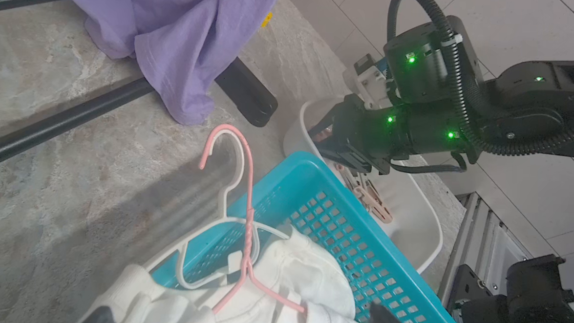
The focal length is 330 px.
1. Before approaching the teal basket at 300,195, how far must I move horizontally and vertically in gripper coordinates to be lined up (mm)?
right: 63 mm and down: 135 mm
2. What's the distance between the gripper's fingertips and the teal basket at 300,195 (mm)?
272 mm
